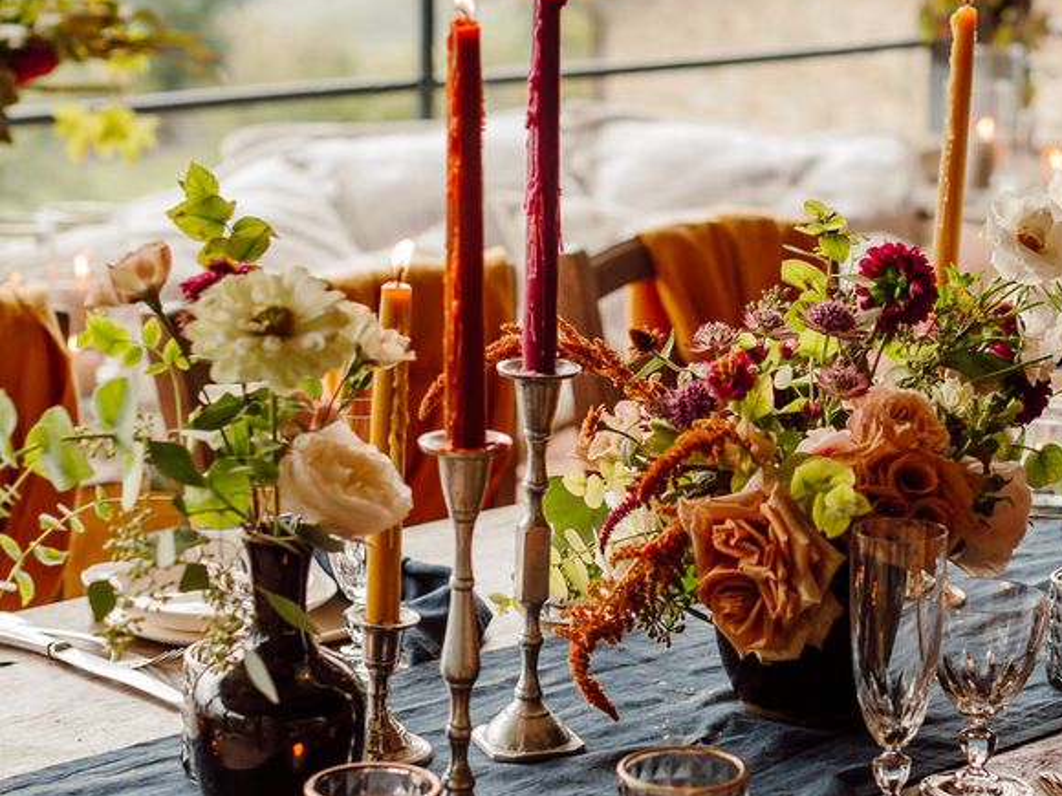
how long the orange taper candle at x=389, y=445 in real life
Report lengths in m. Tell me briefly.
Measured end to end, the orange taper candle at x=389, y=445 is approximately 0.23 metres.

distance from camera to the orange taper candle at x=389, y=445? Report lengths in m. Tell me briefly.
The camera is separated from the orange taper candle at x=389, y=445 by 1.96 metres.

